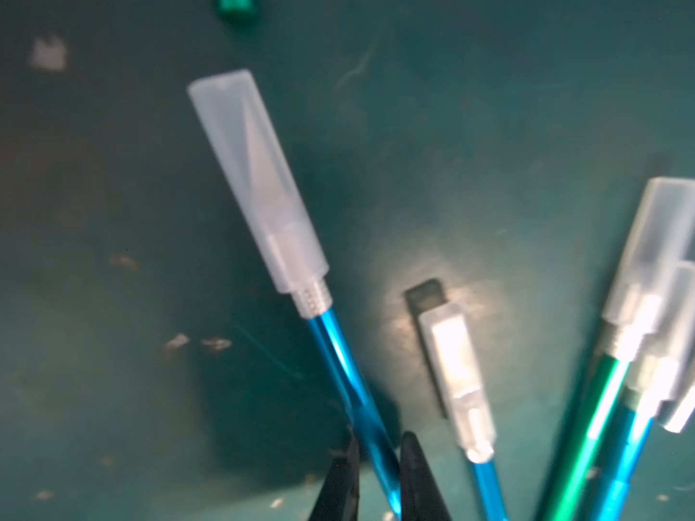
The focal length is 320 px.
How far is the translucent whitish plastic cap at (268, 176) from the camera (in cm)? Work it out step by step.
Actual size ≈ 1.3 cm
Endpoints: (232, 191), (288, 168)
Size in the image = sqrt((288 - 232)^2 + (191 - 168)^2) = 61 px
Distance = focal length * actual size / size in the image = 320 * 1.3 / 61 = 6.8 cm
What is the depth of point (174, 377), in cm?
8.0
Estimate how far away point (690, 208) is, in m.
0.091
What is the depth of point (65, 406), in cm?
7.7
